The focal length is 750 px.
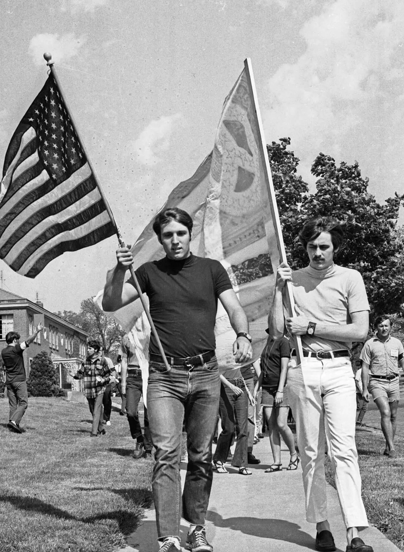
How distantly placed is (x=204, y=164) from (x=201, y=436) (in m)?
4.05

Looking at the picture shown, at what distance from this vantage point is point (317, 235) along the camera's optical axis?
17.0ft

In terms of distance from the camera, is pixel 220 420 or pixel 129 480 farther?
pixel 220 420

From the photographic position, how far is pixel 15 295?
5925 centimetres

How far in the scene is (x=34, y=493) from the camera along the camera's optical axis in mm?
7394

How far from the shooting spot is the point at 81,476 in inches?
341

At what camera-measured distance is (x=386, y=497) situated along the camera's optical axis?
659 centimetres

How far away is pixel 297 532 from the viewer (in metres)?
5.37

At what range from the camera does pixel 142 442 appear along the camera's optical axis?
11.0 m

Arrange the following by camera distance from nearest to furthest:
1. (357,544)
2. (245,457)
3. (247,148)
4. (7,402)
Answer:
(357,544) < (247,148) < (245,457) < (7,402)

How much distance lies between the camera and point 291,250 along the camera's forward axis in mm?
21048

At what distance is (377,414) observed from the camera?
812 inches

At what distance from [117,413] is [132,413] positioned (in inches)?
552

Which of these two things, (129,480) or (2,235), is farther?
(129,480)

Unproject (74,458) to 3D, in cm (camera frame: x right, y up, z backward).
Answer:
(-181, -258, -1058)

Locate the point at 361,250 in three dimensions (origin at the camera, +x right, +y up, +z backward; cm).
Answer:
(501, 80, -2347)

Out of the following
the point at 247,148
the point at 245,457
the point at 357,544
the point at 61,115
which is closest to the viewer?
the point at 357,544

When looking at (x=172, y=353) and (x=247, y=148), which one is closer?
(x=172, y=353)

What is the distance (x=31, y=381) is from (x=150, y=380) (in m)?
41.5

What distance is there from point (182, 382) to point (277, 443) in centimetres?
475

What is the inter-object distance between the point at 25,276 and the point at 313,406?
2.68 m

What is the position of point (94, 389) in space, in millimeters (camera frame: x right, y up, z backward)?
(-2109, -2224, -14594)

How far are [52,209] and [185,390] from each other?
1.99m
